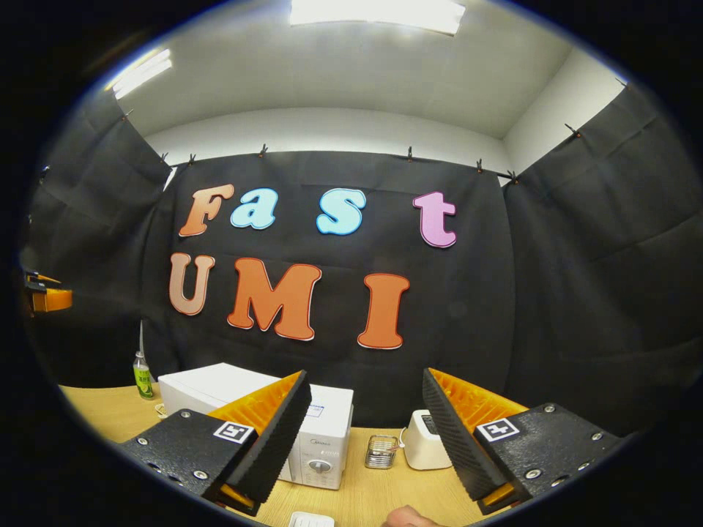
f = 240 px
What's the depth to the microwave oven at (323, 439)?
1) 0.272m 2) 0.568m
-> 1
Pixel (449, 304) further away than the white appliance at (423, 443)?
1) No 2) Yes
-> 2
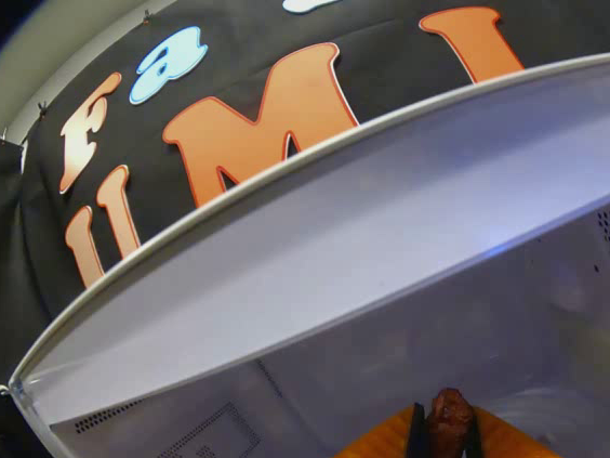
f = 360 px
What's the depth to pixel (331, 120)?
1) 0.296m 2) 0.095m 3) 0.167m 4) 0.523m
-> 4
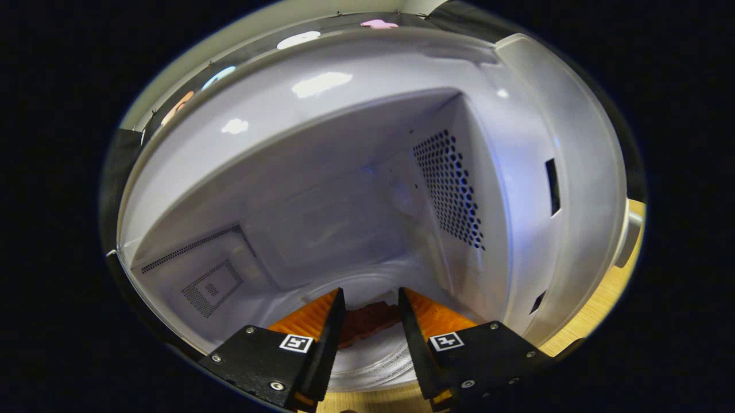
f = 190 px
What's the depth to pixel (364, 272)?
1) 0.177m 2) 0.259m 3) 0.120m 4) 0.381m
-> 2
